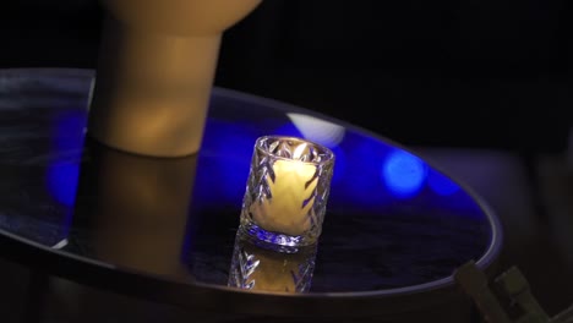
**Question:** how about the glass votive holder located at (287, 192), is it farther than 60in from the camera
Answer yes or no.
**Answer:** no

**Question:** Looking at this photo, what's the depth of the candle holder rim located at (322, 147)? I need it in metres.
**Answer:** around 1.277m

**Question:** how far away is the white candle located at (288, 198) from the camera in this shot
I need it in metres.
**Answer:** around 1.204m

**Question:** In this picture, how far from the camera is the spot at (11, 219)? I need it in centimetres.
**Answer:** around 115.3cm

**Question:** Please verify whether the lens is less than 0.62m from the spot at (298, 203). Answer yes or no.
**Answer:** no

